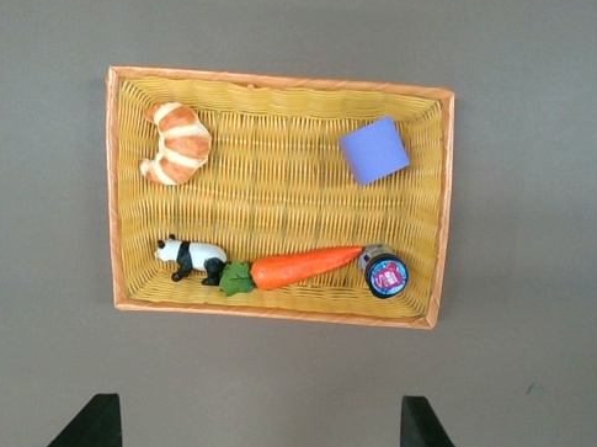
<question>How long do you think the basket is? Use millimetres.</question>
<answer>399</answer>
<question>the basket how wide
Use millimetres.</question>
<answer>282</answer>
<question>What's the depth of the basket in this frame? Use millimetres.</question>
<answer>617</answer>
